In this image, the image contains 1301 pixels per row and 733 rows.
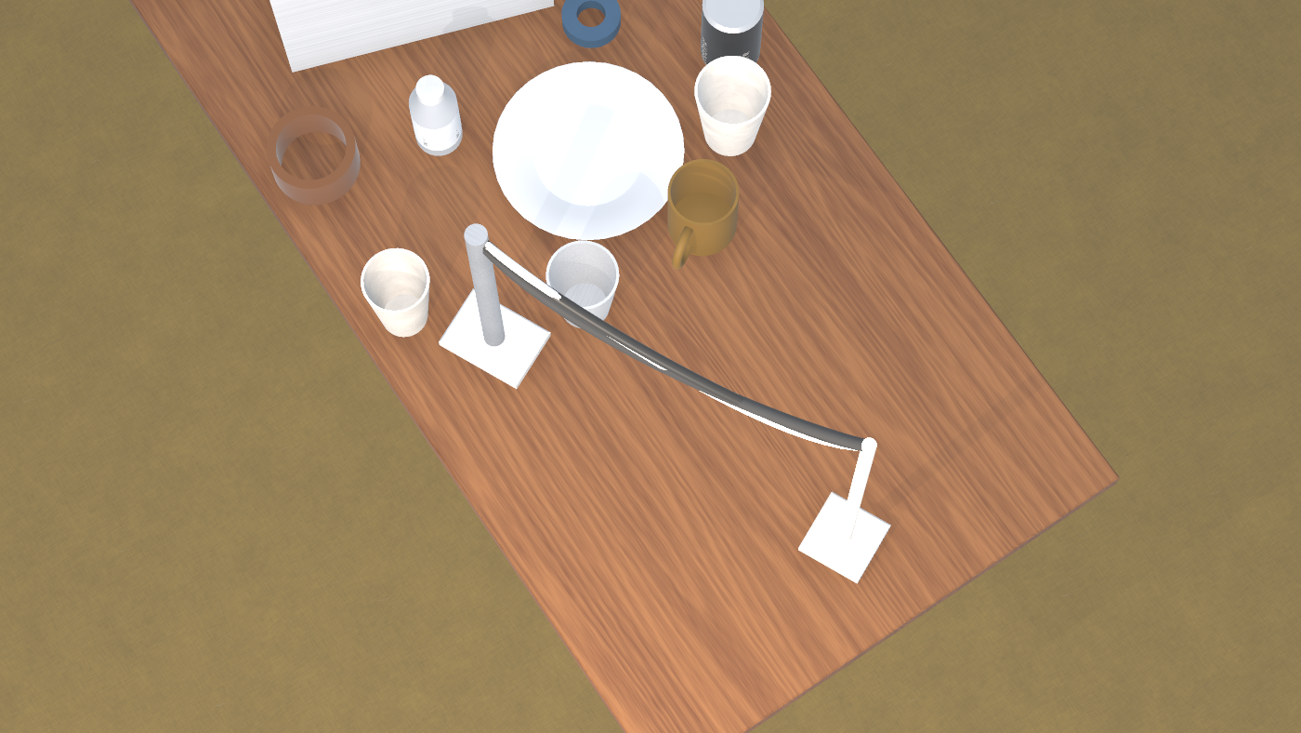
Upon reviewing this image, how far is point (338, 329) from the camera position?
3.859 metres

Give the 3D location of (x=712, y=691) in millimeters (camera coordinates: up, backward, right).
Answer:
(-335, -2806, 64)

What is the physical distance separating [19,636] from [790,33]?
1.395 meters

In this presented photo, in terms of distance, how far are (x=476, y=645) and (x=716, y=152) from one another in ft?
3.312

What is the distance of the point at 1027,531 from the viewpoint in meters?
2.856

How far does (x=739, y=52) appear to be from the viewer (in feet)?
9.679

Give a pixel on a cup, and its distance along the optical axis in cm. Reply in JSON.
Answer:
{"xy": [398, 290], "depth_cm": 292.3}

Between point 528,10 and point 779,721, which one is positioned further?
point 779,721

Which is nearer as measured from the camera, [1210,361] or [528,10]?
[528,10]

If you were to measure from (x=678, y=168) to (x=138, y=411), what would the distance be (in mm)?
1234

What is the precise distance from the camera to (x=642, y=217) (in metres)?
2.946

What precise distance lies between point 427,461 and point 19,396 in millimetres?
584

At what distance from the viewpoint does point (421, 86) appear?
2.874 metres

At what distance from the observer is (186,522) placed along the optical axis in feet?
12.384

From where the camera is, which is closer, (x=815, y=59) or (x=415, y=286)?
(x=415, y=286)

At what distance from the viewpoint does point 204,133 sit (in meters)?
3.950

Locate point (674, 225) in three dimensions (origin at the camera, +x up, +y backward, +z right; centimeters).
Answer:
(15.0, -290.5, 2.5)

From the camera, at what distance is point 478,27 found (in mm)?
3032
